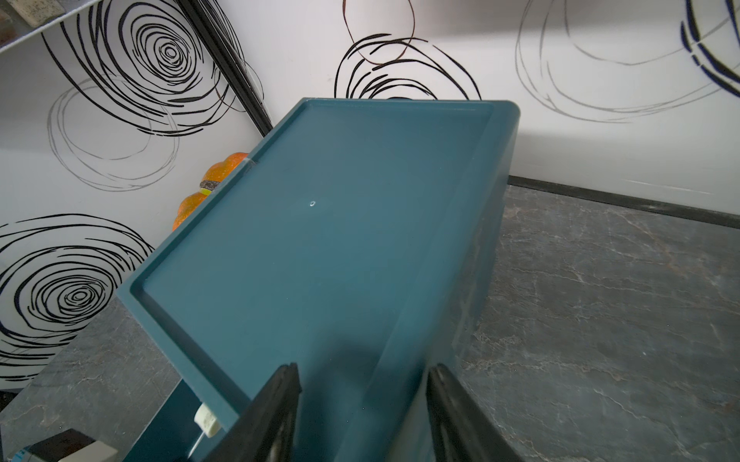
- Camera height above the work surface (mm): 324
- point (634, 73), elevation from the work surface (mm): 127
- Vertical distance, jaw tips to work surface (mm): 223
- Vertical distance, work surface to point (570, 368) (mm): 0
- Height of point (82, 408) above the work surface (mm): 0
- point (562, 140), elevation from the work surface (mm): 47
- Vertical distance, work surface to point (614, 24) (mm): 171
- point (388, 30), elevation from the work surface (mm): 189
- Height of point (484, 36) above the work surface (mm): 171
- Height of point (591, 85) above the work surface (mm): 116
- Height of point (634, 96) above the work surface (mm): 105
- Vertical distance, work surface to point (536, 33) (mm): 170
